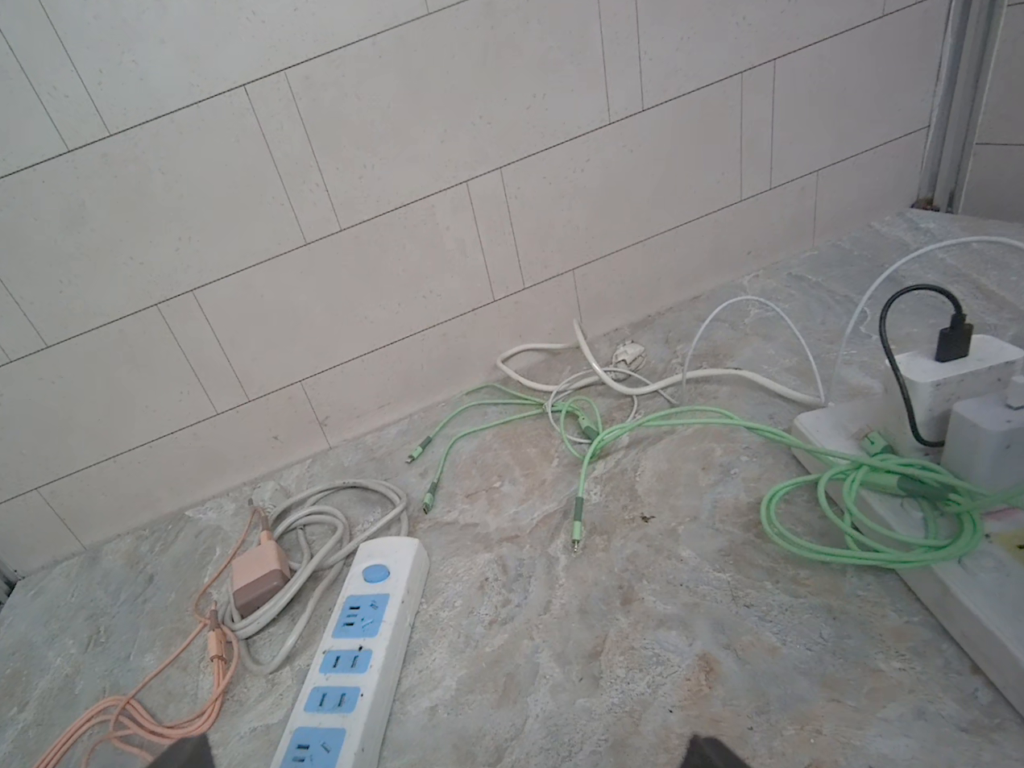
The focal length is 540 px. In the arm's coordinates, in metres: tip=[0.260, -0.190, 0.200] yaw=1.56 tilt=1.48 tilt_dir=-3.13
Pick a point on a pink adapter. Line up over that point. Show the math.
Pink adapter: at (259, 579)
Where the gripper would land: below the image
Gap right in the image ≈ -0.197 m
Gap up in the image ≈ 0.248 m
Image right, in the arm's axes = (cos(yaw), sin(yaw)) = (cos(1.56), sin(1.56)) = (0.011, 1.000)
Image up, in the arm's axes = (-sin(yaw), cos(yaw)) = (-1.000, 0.011)
Move = gap right × image right + gap up × image up = -0.197 × (0.011, 1.000) + 0.248 × (-1.000, 0.011) = (-0.250, -0.194) m
Target = tip + move = (0.260, -0.190) + (-0.250, -0.194) = (0.010, -0.384) m
Distance to move = √((-0.250)² + (-0.194)²) = 0.316 m
Already lined up (within 0.02 m)? 0.316 ≥ 0.02, so no
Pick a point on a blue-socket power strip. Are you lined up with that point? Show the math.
Blue-socket power strip: at (340, 692)
Where the gripper would land: below the image
Gap right in the image ≈ -0.111 m
Gap up in the image ≈ 0.140 m
Image right, in the arm's axes = (cos(yaw), sin(yaw)) = (cos(1.56), sin(1.56)) = (0.011, 1.000)
Image up, in the arm's axes = (-sin(yaw), cos(yaw)) = (-1.000, 0.011)
Move = gap right × image right + gap up × image up = -0.111 × (0.011, 1.000) + 0.140 × (-1.000, 0.011) = (-0.141, -0.109) m
Target = tip + move = (0.260, -0.190) + (-0.141, -0.109) = (0.119, -0.299) m
Distance to move = √((-0.141)² + (-0.109)²) = 0.178 m
Lined up (within 0.02 m)? 0.178 ≥ 0.02, so no
